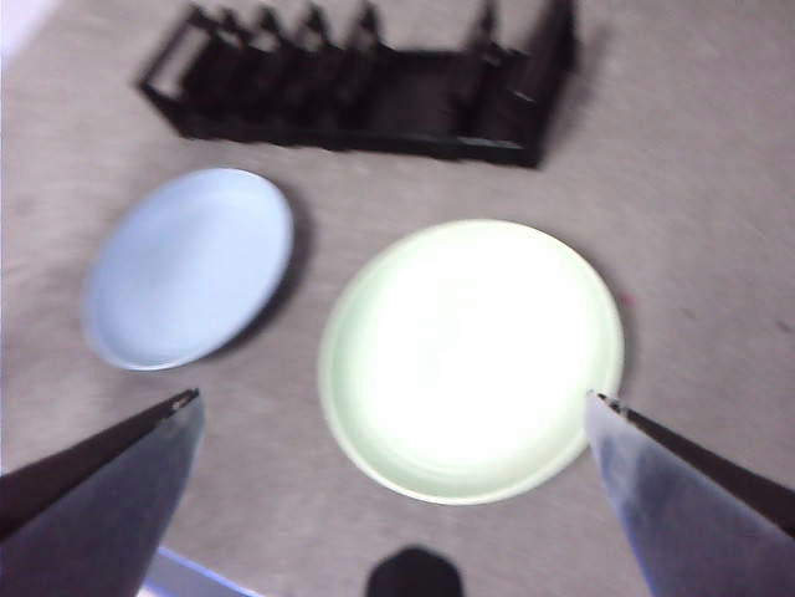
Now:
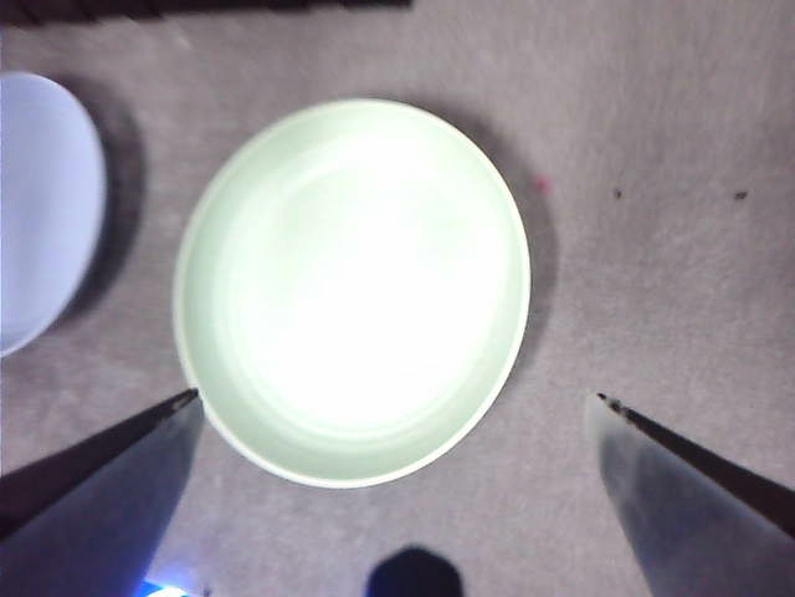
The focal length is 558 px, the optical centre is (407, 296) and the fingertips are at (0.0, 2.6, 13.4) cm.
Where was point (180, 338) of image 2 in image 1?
[324, 371]
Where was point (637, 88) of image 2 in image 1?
[709, 244]
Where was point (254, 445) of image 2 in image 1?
[365, 458]
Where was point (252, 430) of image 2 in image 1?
[365, 450]
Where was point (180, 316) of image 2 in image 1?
[326, 355]
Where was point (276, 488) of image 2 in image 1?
[376, 500]
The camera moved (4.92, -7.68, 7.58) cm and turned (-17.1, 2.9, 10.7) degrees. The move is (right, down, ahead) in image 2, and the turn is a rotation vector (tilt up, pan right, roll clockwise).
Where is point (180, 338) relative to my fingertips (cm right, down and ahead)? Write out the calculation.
Match in image 1: (324, 371)
Lens distortion: small
Corrected for the turn = (324, 371) rotated by (17.1, -2.9, -10.7) degrees = (295, 221)
Parallax in y = 221 − 338 = -117 px
Pixels from centre = 221 − 296 = -75 px
Depth = (focal length × move down − pixels from centre × move ahead) / parallax = (558 × (-7.68) − (-75) × 7.58) / (-117) = (-4285.44 − (-568.5)) / (-117) = -3716.94 / (-117) = 31.8 cm
Right of the camera = (x − centre x) × depth / focal length = (180 − 407) × 31.8 / 558 = -12.9 cm
Down from the camera = (y − centre y) × depth / focal length = (338 − 296) × 31.8 / 558 = 2.4 cm
Offset = (right, down, depth) − fingertips = (-12.9, 2.4, 31.8) − (0.0, 2.6, 13.4) = (-12.9, -0.2, 18.4) cm
Between the fingers? no
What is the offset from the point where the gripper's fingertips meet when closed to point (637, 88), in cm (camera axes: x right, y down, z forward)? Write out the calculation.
Match in image 1: (709, 244)
Lens distortion: small
Corrected for the turn = (709, 244) rotated by (17.1, -2.9, -10.7) degrees = (667, 12)
Parallax in y = 12 − 88 = -76 px
Pixels from centre = 12 − 296 = -284 px
Depth = (focal length × move down − pixels from centre × move ahead) / parallax = (558 × (-7.68) − (-284) × 7.58) / (-76) = (-4285.44 − (-2152.72)) / (-76) = -2132.72 / (-76) = 28.1 cm
Right of the camera ≈ 11.5 cm
Down from the camera ≈ -10.4 cm
Offset = (right, down, depth) − fingertips = (11.5, -10.4, 28.1) − (0.0, 2.6, 13.4) = (11.5, -13.0, 14.7) cm
Between the fingers? no
